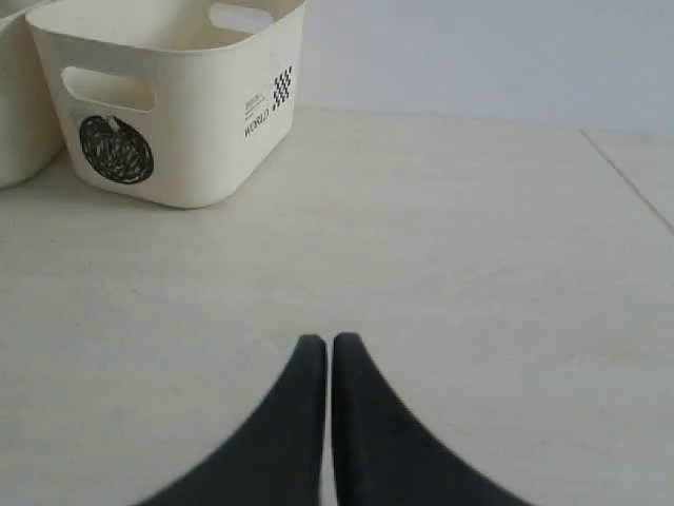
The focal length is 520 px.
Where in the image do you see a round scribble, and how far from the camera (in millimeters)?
(117,151), 431 millimeters

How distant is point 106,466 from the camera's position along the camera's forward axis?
0.866 ft

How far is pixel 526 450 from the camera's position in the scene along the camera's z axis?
0.970 feet

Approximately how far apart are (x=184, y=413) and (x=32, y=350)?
0.106 metres

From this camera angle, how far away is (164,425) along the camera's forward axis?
0.286 m

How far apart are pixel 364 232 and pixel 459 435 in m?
0.198

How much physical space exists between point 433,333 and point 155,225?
9.42 inches

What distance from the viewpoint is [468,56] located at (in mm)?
632

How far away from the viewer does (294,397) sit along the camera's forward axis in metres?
0.087

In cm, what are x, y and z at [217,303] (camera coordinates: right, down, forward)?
(-8.2, 5.2, 36.5)

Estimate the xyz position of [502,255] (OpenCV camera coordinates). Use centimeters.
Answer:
(14.4, 2.3, 44.6)

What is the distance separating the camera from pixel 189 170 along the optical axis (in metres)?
0.431

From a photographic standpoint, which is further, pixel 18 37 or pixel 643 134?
pixel 643 134

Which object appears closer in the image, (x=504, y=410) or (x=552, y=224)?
(x=504, y=410)

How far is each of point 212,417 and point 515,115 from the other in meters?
0.553

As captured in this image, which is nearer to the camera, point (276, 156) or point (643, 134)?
point (276, 156)

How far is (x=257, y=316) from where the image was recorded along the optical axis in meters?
0.358

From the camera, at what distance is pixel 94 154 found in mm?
441
